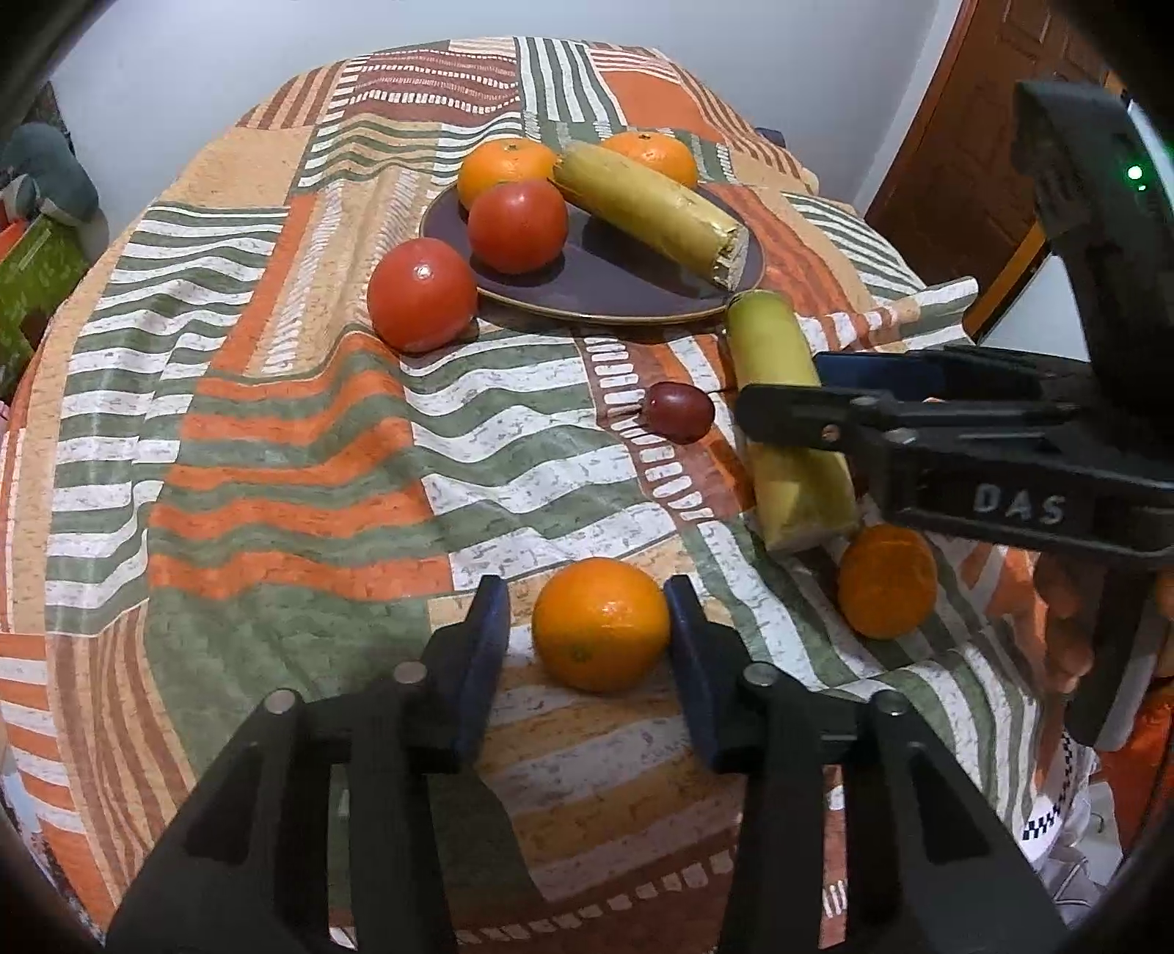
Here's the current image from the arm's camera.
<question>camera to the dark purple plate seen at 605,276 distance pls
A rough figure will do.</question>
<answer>21 cm</answer>
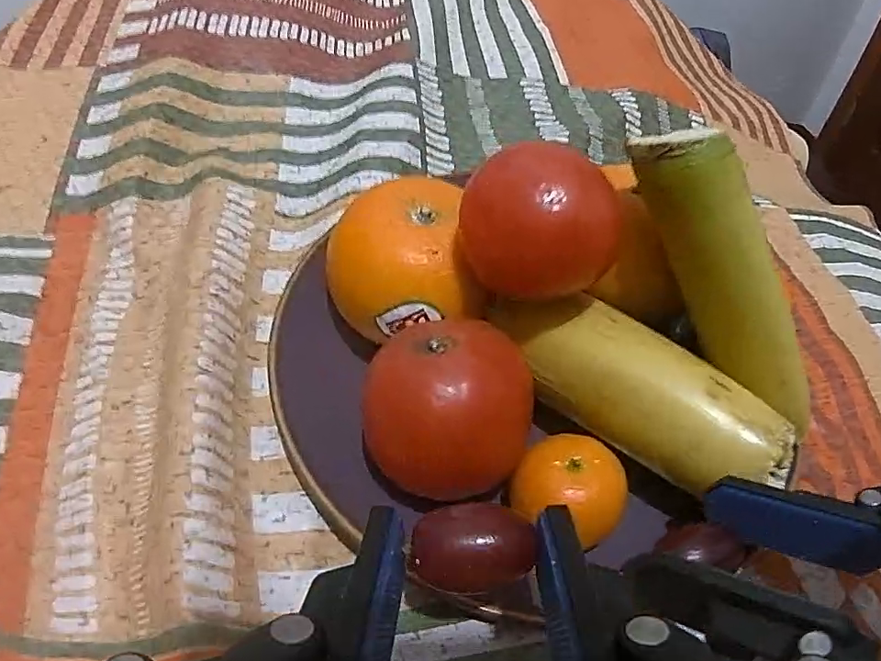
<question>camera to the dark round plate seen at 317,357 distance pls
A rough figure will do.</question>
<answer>18 cm</answer>
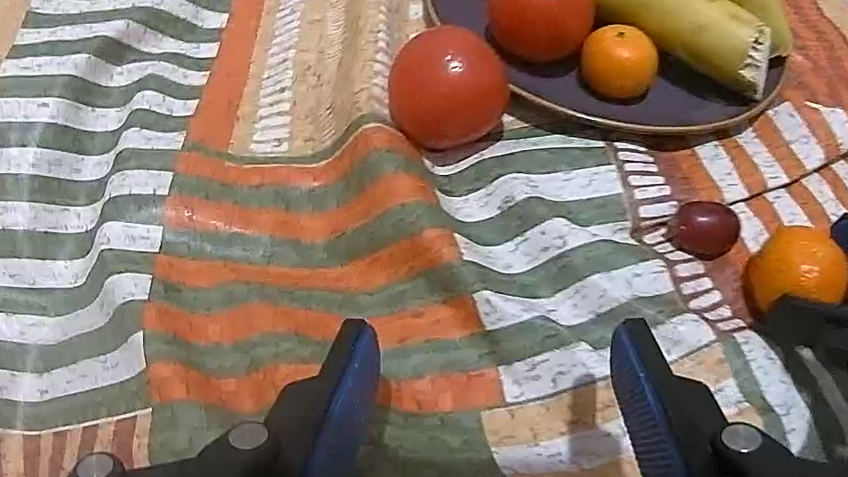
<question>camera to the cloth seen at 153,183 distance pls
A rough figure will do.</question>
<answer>18 cm</answer>
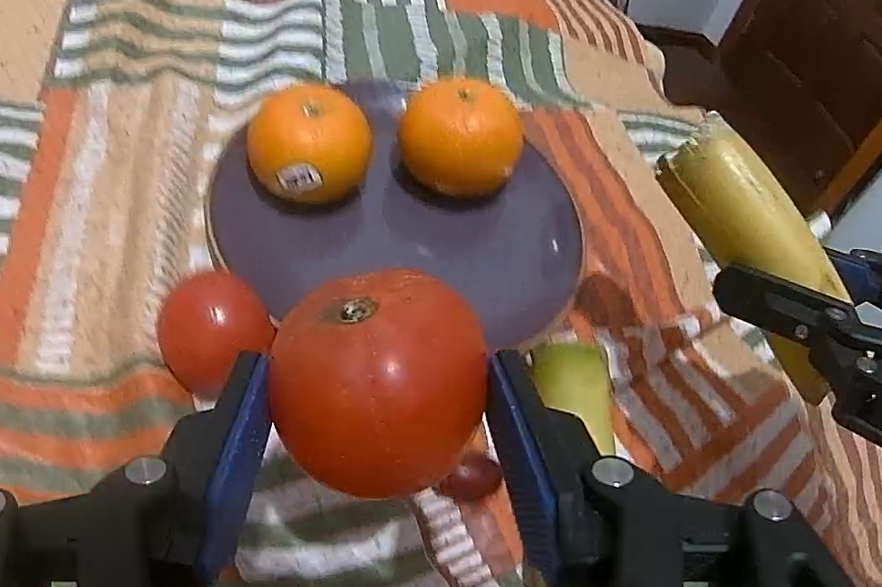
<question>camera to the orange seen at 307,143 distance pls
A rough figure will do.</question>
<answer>26 cm</answer>
